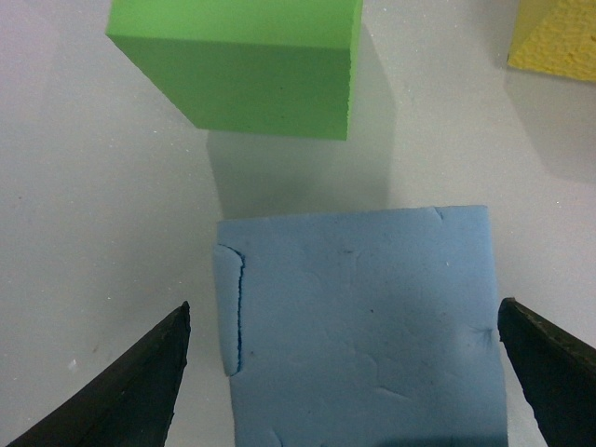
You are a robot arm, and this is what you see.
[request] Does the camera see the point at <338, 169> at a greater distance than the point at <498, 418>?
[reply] yes
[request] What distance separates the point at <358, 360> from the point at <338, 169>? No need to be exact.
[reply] about 0.09 meters
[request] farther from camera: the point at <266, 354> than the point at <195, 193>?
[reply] no
